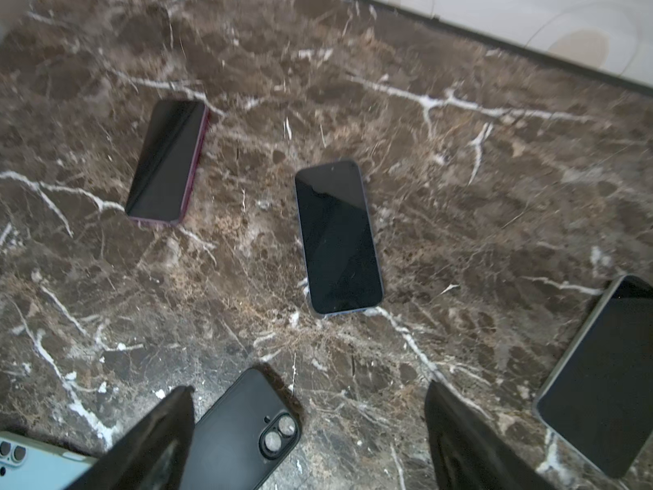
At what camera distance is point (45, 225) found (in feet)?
1.005

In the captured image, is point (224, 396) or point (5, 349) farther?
point (5, 349)

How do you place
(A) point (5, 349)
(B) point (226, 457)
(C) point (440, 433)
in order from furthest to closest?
1. (A) point (5, 349)
2. (B) point (226, 457)
3. (C) point (440, 433)

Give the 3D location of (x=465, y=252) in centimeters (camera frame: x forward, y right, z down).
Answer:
(27.6, 13.5, 0.7)

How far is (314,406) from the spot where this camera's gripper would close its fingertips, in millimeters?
180

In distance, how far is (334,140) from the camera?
0.312 m

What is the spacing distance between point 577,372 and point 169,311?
0.377m

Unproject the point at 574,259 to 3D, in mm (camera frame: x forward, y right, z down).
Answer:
(270, 229, 13)

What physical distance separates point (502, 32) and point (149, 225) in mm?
478

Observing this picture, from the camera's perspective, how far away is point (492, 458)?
0.064m

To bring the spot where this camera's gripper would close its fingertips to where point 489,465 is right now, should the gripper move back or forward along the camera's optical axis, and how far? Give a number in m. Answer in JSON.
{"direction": "back", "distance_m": 0.032}

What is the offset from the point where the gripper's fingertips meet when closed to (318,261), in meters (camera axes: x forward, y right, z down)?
(0.181, -0.001, -0.034)

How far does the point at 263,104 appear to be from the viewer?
32.7 cm

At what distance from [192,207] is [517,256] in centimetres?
34.0

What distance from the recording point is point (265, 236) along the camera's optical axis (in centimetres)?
29.0

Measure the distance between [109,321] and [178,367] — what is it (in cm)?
9.3

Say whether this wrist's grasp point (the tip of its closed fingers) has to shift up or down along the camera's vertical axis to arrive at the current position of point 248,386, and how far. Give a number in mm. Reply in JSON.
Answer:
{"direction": "down", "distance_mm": 74}

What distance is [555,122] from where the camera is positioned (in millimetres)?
303

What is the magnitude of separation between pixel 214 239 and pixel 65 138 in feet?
0.832

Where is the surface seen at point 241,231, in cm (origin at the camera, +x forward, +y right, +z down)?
(29.3, -9.4, -1.4)

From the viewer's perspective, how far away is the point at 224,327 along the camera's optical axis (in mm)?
271

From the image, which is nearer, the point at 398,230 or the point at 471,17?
the point at 398,230

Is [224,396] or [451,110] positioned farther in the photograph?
[451,110]

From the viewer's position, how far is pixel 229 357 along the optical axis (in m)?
0.264

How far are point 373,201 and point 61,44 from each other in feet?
1.630

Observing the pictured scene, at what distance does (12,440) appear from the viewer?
0.247 meters

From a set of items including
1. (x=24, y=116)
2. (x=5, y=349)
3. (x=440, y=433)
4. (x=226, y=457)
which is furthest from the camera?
(x=24, y=116)
